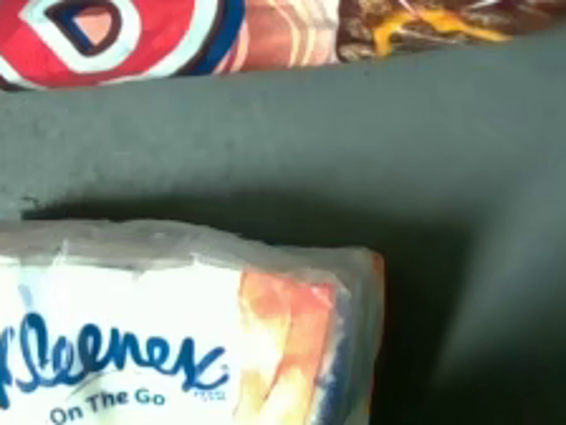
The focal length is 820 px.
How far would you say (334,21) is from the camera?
0.089m

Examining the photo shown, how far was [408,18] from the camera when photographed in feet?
0.285

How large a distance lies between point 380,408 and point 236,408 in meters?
0.029

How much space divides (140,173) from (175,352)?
0.102 ft

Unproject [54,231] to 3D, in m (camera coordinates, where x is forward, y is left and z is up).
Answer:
(0.097, 0.027, -0.002)

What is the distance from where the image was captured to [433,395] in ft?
0.341

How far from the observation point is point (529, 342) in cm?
10.1

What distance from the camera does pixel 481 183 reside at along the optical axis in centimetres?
10.1

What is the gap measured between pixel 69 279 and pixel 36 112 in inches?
1.24

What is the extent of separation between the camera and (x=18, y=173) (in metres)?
0.110

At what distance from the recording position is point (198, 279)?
0.275ft

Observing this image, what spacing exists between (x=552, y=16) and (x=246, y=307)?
40mm

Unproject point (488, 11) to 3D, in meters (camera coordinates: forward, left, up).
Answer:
(0.081, -0.020, 0.019)

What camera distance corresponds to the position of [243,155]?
105 millimetres

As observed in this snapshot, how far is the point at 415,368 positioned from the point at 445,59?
3.8cm

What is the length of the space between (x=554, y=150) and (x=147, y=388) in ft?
0.179

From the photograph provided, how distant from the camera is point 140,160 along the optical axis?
10.7 cm

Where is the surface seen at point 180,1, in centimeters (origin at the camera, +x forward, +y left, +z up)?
(9.1, 1.1, 2.3)
